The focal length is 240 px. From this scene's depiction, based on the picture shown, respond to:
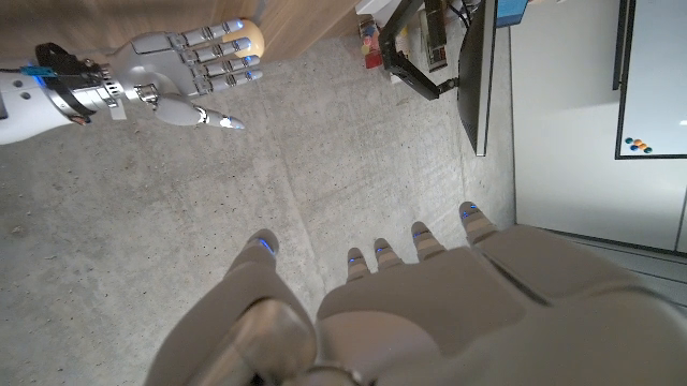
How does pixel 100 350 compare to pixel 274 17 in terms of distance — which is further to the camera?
pixel 100 350

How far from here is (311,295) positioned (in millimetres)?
1072

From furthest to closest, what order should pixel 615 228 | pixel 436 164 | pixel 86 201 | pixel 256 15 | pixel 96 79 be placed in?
pixel 615 228 > pixel 436 164 > pixel 86 201 > pixel 256 15 > pixel 96 79

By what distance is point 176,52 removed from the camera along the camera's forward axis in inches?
14.17

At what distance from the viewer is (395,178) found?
1.29 metres

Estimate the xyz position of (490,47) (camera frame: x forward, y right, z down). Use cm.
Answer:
(58.9, 36.0, -35.8)

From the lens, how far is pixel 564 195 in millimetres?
1863

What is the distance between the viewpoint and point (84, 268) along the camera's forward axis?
650 millimetres

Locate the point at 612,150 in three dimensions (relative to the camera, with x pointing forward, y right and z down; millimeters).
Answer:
(1568, 1765, -329)

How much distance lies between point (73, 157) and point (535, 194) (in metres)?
2.71

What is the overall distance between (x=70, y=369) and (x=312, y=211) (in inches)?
32.28

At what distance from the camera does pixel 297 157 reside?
3.148 ft

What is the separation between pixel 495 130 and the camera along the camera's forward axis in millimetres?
1841

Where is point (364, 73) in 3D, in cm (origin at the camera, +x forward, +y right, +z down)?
(109.7, 9.1, -55.8)

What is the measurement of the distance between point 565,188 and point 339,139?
1901 mm

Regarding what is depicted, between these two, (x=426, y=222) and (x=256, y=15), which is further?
(x=426, y=222)

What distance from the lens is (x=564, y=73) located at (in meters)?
1.64

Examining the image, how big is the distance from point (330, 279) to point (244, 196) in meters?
0.53

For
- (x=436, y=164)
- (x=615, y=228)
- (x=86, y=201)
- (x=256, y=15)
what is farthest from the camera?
(x=615, y=228)

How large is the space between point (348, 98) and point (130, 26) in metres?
0.78

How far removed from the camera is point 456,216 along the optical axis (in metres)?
1.67

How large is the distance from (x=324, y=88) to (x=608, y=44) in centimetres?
179.6

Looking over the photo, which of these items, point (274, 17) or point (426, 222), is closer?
point (274, 17)
